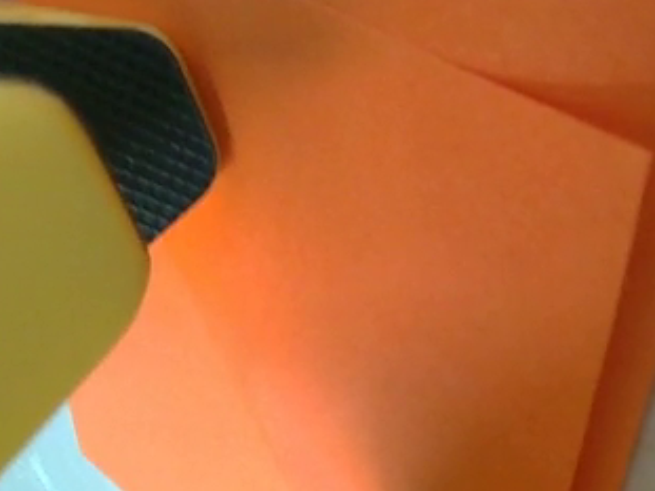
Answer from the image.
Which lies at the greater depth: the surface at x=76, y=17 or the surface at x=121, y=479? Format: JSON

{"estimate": "surface at x=121, y=479"}

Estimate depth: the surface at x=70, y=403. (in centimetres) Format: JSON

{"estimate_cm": 14.4}

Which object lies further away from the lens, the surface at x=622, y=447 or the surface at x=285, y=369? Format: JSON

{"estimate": "surface at x=285, y=369"}

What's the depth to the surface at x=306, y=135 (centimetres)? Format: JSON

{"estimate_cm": 7.3}

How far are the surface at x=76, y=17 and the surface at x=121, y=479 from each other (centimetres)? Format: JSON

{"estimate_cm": 8.9}

